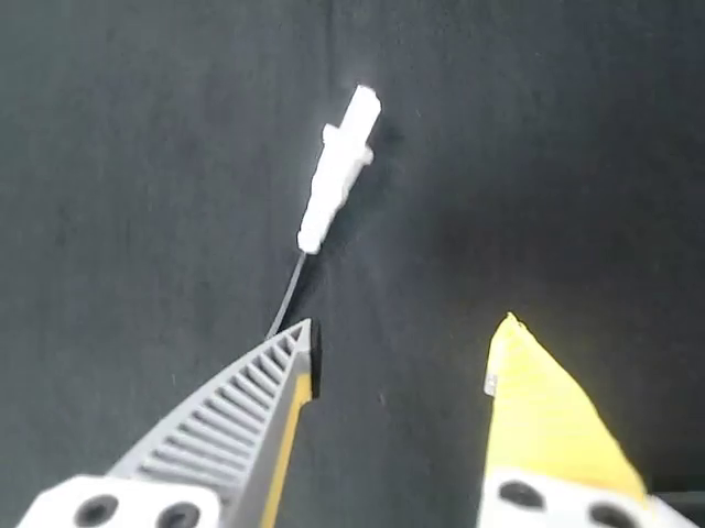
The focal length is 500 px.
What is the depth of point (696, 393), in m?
0.162
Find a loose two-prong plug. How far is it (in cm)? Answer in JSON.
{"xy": [336, 171], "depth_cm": 15.5}
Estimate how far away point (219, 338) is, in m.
0.181
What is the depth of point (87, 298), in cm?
18.6
